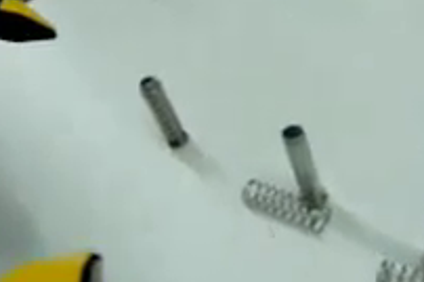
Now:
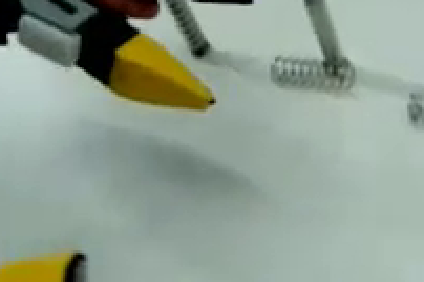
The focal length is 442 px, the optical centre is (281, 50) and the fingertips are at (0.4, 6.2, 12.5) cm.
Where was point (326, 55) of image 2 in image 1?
[302, 191]
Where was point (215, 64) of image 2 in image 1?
[186, 163]
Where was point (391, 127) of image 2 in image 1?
out of view
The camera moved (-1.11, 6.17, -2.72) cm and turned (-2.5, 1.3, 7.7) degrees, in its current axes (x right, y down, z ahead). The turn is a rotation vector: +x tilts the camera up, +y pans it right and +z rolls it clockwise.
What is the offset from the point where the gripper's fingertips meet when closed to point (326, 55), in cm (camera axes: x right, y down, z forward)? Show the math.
In image 1: (302, 191)
Lens distortion: small
Corrected for the turn = (302, 191) rotated by (2.5, -1.3, -7.7) degrees = (309, 167)
Parallax in y = 167 - 55 = 112 px
Pixels from centre = 167 - 50 = 117 px
Depth = (focal length * move down - pixels from centre * move ahead) / parallax = (442 * 6.17 - 117 * (-2.72)) / 112 = (2727.14 - (-318.24)) / 112 = 3045.38 / 112 = 27.2 cm
Right of the camera = (x - centre x) * depth / focal length = (326 - 281) * 27.2 / 442 = 2.8 cm
Down from the camera = (y - centre y) * depth / focal length = (55 - 50) * 27.2 / 442 = 0.3 cm
From the fingertips = (right, down, depth) - fingertips = (2.8, 0.3, 27.2) - (0.4, 6.2, 12.5) = (2.4, -5.9, 14.7) cm
If I closed now, would that point be between the fingertips? no
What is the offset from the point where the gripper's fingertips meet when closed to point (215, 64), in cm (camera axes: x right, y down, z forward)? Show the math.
In image 1: (186, 163)
Lens distortion: small
Corrected for the turn = (186, 163) rotated by (2.5, -1.3, -7.7) degrees = (191, 155)
Parallax in y = 155 - 64 = 91 px
Pixels from centre = 155 - 50 = 105 px
Depth = (focal length * move down - pixels from centre * move ahead) / parallax = (442 * 6.17 - 105 * (-2.72)) / 91 = (2727.14 - (-285.6)) / 91 = 3012.74 / 91 = 33.1 cm
Right of the camera ≈ -5.1 cm
Down from the camera ≈ 1.0 cm
From the fingertips = (right, down, depth) - fingertips = (-5.1, 1.0, 33.1) - (0.4, 6.2, 12.5) = (-5.5, -5.2, 20.6) cm
If I closed now, would that point be between the fingertips? no
